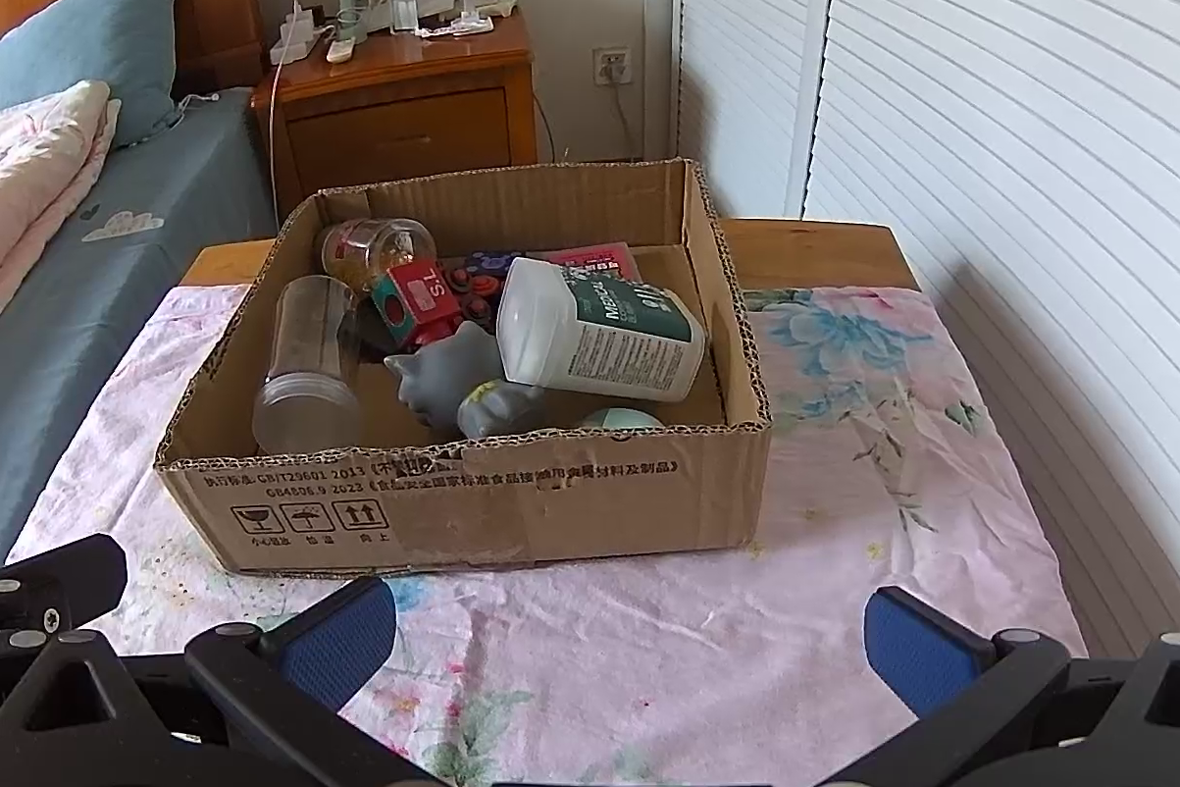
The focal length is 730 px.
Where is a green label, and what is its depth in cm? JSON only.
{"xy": [610, 301], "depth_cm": 31.8}
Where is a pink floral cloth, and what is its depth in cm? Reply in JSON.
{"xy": [692, 664], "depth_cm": 28.1}
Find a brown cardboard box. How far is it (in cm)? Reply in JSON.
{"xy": [409, 500], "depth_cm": 27.6}
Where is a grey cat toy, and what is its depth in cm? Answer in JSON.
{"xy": [452, 381], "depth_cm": 32.1}
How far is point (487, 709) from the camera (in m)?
0.267
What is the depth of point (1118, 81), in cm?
34.3
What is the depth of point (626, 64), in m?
1.482
